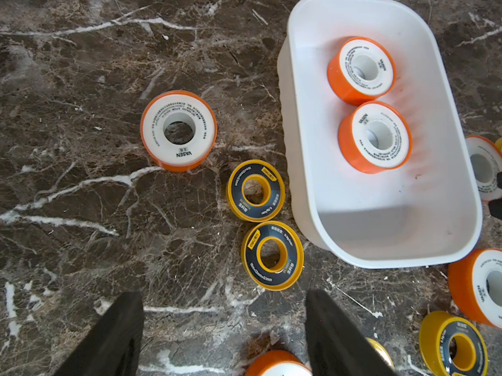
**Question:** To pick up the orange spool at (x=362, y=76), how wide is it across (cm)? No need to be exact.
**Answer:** 7 centimetres

